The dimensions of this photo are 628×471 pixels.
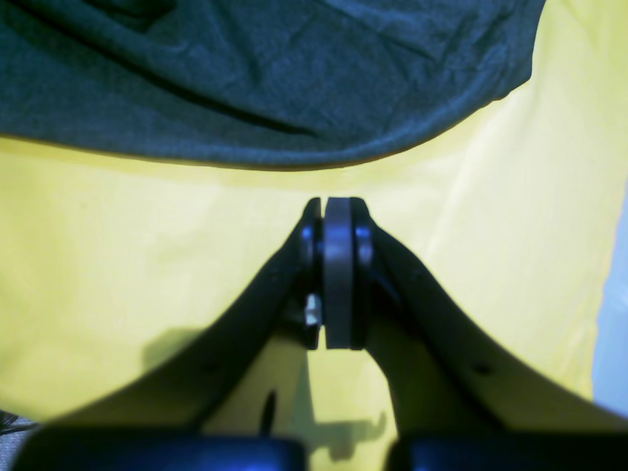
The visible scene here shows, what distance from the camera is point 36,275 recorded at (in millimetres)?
155

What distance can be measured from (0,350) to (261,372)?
5.69 inches

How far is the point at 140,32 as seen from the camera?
0.17m

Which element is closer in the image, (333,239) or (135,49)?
(333,239)

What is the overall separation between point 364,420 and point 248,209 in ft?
0.47

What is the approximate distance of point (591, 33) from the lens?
31.4cm

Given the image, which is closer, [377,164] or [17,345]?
[17,345]

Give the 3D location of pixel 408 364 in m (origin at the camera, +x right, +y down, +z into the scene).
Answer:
(0.020, 0.027, 0.074)

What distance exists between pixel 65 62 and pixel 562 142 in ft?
1.13

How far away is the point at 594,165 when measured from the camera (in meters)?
0.31

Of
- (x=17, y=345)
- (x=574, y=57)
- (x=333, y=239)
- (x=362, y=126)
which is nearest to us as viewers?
(x=333, y=239)

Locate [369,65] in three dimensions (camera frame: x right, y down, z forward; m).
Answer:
(0.034, -0.105, 0.219)

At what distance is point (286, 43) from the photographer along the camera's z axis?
0.20 meters

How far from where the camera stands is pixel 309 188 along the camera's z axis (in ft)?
0.66

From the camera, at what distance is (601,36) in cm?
32.0

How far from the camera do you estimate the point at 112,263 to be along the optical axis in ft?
0.54

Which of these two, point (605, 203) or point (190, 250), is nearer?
point (190, 250)

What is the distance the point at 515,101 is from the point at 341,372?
243mm

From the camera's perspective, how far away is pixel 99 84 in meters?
0.16

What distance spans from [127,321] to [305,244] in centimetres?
11.4

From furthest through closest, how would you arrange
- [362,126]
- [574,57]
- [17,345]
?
[574,57]
[362,126]
[17,345]

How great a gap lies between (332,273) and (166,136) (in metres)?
0.12

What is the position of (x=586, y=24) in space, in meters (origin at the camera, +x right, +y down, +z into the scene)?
(0.253, -0.196, 0.312)
